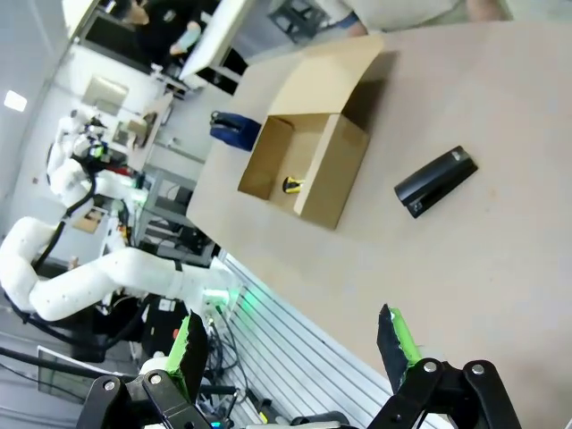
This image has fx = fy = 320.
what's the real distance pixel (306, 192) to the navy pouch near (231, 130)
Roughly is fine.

41 centimeters.

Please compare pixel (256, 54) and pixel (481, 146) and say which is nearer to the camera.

Pixel (481, 146).

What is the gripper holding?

Nothing

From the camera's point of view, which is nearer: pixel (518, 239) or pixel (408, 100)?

Pixel (518, 239).

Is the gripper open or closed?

The gripper is open, with its two fingers spread wide apart.

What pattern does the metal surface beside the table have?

Parallel straight grooves

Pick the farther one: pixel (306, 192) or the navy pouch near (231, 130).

The navy pouch near (231, 130).

